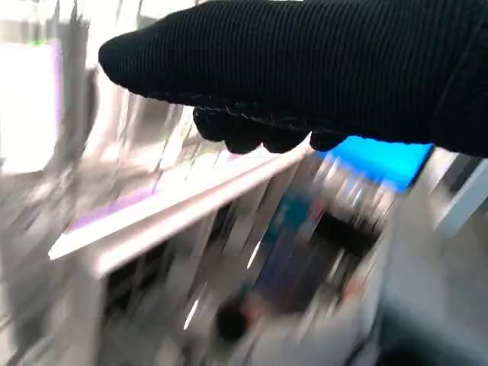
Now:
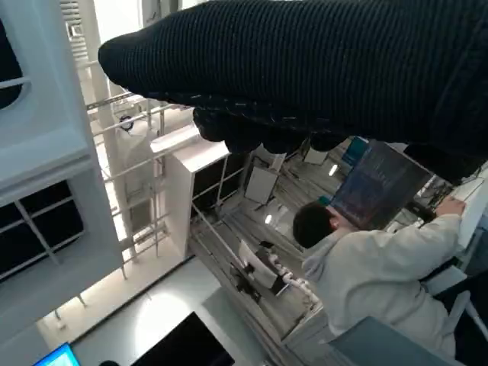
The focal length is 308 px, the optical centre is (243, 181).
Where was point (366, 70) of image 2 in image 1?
on the gripper
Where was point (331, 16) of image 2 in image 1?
on the gripper
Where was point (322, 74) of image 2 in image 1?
on the gripper
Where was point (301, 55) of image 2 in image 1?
on the gripper
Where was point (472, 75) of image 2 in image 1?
on the gripper
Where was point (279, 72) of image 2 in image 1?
on the gripper
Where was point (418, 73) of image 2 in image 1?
on the gripper
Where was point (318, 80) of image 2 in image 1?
on the gripper
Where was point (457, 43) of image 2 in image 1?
on the gripper
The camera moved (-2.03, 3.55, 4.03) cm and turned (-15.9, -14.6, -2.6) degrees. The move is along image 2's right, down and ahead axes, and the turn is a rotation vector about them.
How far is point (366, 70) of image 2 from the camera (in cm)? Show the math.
In image 1: it moves with the camera, so can't triangulate
Depth ≈ 5.6 cm
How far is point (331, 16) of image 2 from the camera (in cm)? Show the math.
In image 1: it moves with the camera, so can't triangulate
Depth ≈ 5.7 cm
